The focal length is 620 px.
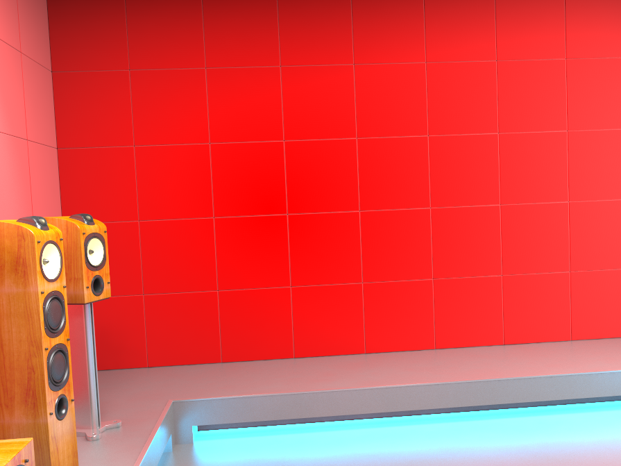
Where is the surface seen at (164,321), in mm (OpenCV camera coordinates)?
(-992, 605, 4197)

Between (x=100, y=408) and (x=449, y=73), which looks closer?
(x=100, y=408)

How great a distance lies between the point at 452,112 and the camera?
427 cm

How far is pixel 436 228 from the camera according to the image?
4.29 metres

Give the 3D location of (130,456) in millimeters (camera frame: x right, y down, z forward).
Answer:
(-776, 965, 2653)

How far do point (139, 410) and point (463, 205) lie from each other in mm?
2506

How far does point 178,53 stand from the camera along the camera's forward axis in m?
4.14

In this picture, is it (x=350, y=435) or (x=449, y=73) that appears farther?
(x=449, y=73)

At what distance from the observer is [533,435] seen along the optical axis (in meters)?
3.30

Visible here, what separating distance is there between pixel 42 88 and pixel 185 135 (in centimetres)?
91

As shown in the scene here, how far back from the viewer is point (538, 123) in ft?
14.1

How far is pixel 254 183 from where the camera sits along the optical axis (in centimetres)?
420

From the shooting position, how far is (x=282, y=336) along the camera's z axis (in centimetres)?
425

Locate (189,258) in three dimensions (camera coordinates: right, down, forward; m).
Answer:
(-0.82, 0.17, 4.19)

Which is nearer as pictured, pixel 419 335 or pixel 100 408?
pixel 100 408

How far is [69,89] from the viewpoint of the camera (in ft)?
13.4

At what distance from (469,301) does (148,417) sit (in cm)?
232

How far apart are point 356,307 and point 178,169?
5.05ft

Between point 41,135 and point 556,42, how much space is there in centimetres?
349

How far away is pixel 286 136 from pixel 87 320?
1.88m

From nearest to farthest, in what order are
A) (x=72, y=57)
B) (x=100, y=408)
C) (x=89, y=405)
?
(x=89, y=405), (x=100, y=408), (x=72, y=57)

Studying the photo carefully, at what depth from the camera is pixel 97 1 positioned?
4.09 m

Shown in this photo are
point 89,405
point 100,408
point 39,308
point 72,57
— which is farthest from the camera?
point 72,57
